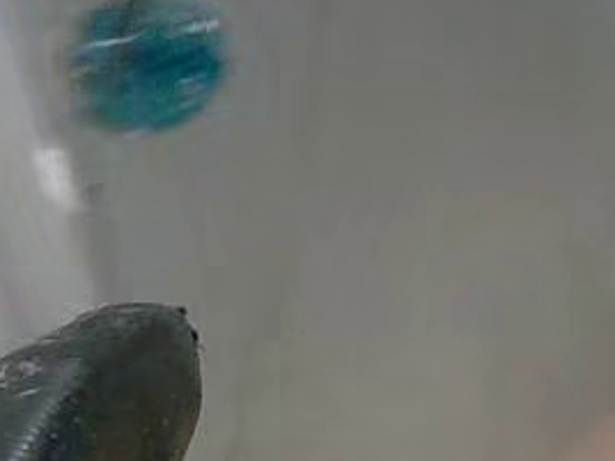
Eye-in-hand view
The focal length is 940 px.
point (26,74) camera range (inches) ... 18.0
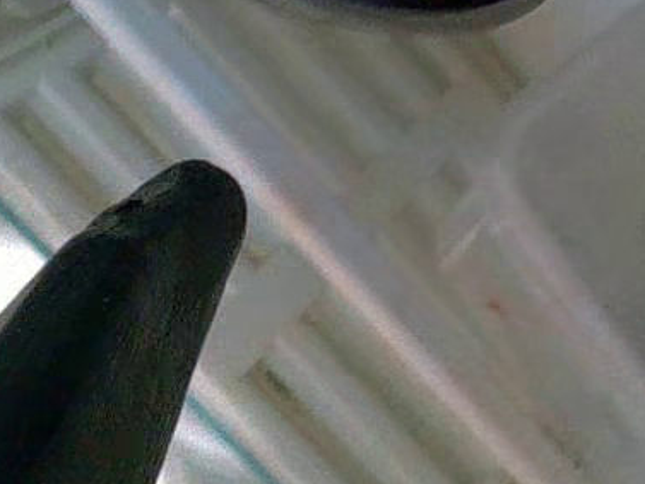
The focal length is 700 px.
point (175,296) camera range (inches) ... 3.2
